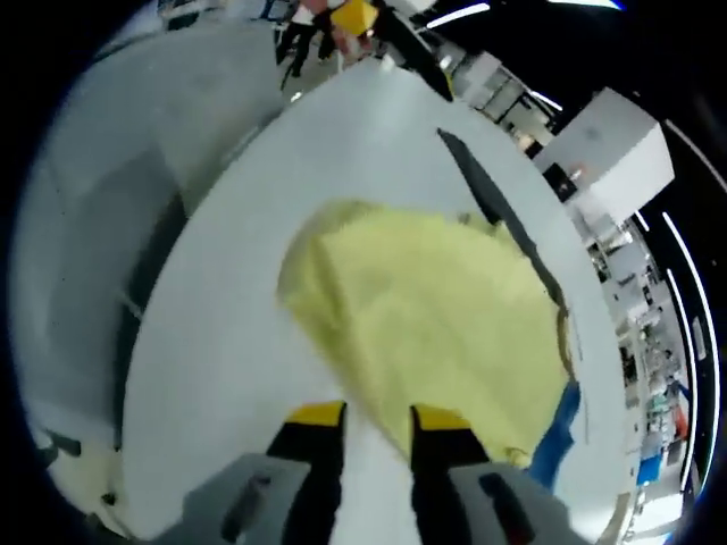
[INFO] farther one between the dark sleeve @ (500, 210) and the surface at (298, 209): The dark sleeve @ (500, 210).
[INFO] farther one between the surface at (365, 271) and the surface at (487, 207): The surface at (487, 207).
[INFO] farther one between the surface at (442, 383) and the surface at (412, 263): The surface at (412, 263).
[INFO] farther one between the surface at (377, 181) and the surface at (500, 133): The surface at (500, 133).
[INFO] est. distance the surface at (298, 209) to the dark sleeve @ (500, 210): 332mm.
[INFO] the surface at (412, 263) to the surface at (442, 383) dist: 96mm.
